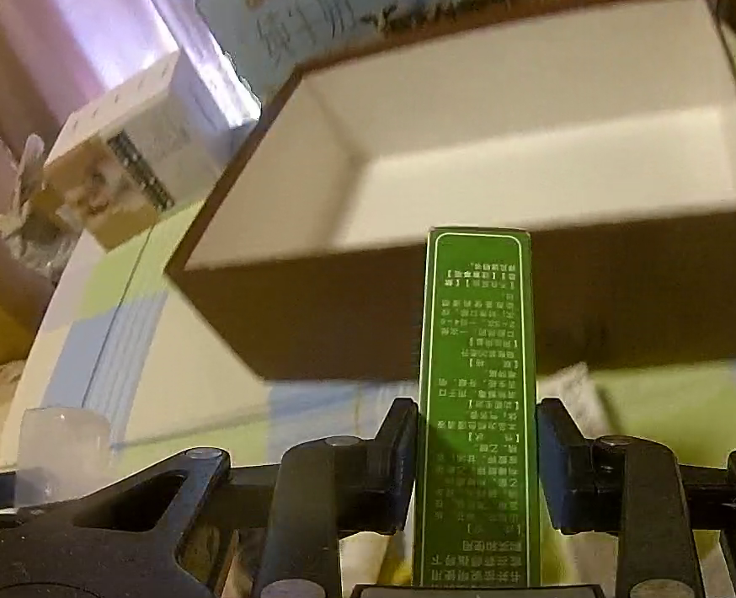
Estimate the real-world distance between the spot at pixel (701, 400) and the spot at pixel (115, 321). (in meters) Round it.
0.54 meters
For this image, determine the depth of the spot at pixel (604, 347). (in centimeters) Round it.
32 centimeters
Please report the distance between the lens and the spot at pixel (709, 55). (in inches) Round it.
16 inches
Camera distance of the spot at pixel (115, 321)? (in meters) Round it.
0.61 meters
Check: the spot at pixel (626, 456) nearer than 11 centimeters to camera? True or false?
true
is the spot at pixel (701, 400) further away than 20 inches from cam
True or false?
false
